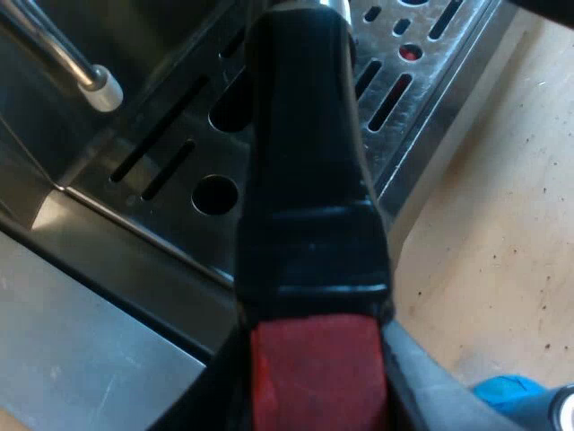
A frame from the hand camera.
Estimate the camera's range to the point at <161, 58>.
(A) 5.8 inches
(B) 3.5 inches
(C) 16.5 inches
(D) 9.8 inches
(D)
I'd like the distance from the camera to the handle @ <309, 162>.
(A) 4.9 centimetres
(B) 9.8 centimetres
(B)
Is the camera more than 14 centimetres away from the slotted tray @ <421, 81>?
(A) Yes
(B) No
(A)
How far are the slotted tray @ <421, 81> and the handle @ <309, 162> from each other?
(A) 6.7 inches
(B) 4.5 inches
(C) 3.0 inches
(A)
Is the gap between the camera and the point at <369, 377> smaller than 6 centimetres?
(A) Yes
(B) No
(B)
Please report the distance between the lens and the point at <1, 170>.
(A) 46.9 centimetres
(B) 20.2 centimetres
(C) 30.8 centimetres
(B)
